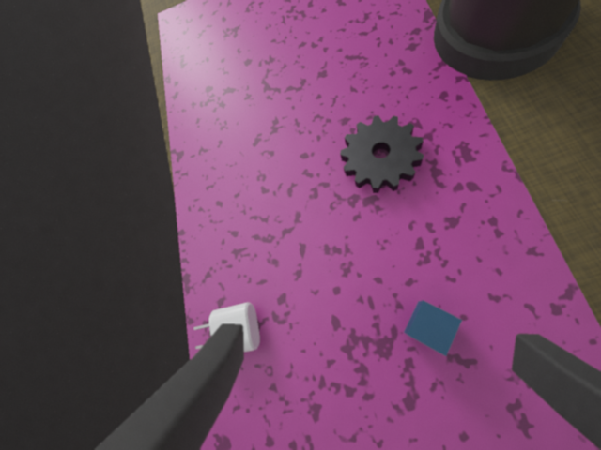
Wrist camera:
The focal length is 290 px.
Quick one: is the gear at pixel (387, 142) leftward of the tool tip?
no
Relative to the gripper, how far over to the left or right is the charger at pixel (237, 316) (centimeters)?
Just about 7.2 centimeters left.
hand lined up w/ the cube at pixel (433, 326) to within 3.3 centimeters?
no
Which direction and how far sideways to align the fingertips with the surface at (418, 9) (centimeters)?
Around 6.7 centimeters right.
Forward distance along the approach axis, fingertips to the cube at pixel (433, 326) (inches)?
Still 2.5 inches.
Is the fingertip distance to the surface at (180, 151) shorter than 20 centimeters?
no
